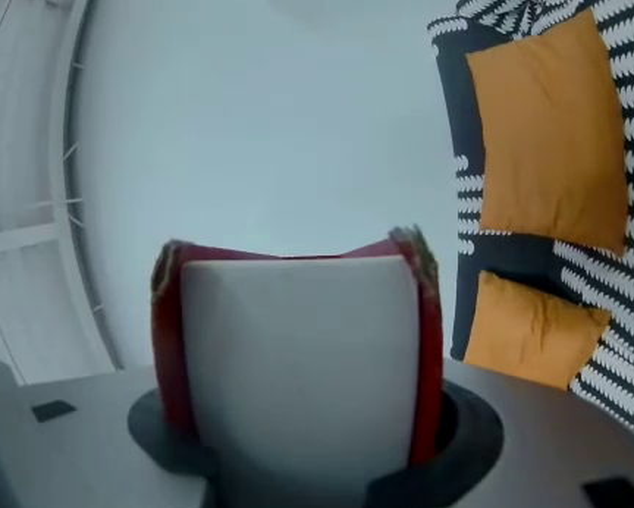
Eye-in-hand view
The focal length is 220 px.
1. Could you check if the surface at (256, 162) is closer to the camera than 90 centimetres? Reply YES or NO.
YES.
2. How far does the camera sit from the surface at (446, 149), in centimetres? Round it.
58 centimetres.
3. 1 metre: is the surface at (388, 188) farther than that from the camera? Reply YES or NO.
NO.
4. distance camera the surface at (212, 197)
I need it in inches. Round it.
29 inches.
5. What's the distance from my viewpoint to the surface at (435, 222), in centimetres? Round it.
65 centimetres.
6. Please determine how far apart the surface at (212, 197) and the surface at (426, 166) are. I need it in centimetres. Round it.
73 centimetres.
